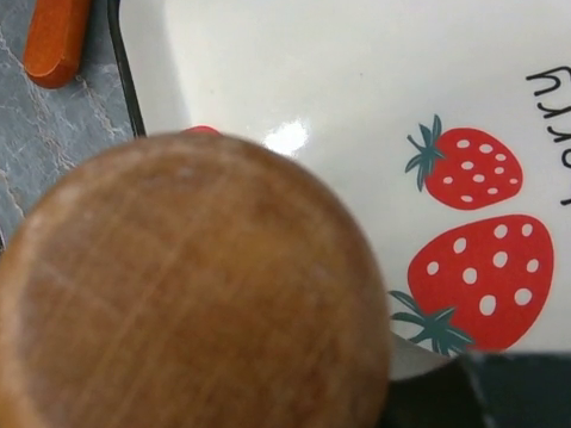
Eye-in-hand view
Q1. From where this photo was taken, how far away is the spot at pixel (208, 17)? [millimeters]
A1. 231

Q2. Please compute the straight-line distance between the spot at pixel (29, 73) and the spot at pixel (42, 2). [millimeters]
A2. 35

Q3. Measure the straight-line distance from the spot at pixel (250, 112) to the spot at pixel (540, 272). [millimeters]
A3. 128

Q4. How far is the spot at pixel (208, 17) away from the spot at pixel (428, 112)? [millimeters]
A4. 106

Q5. Depth reading at the spot at pixel (42, 2)? [millimeters]
A5. 227

Q6. What's the depth of the spot at pixel (29, 73) in this frame? [millimeters]
A6. 222

Q7. Depth estimate for the spot at pixel (540, 272), please. [millimeters]
A7. 199

Q8. The spot at pixel (250, 112) closer than 310 mm to the lens?
A8. Yes

